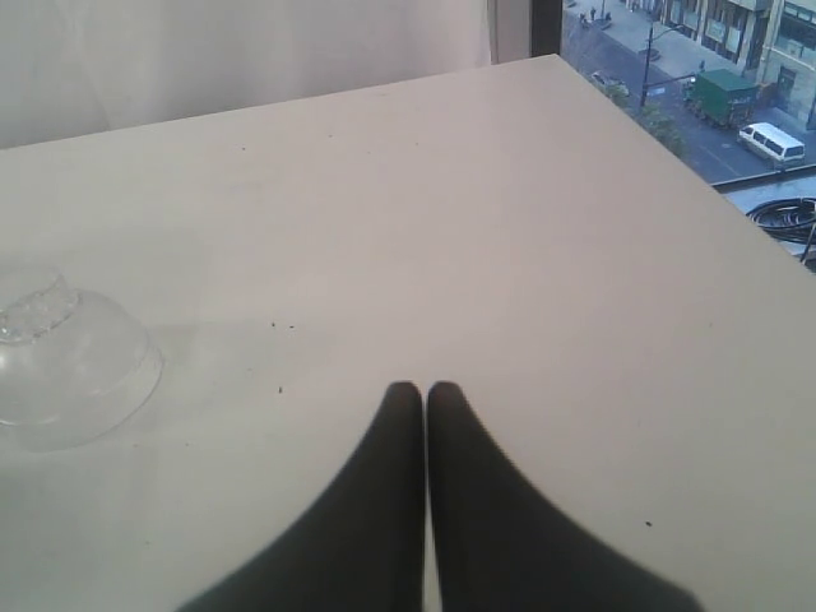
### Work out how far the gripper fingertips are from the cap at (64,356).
Estimated at 11.3 in.

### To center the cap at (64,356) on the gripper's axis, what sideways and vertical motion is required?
Move 7.2 in left and 3.3 in down.

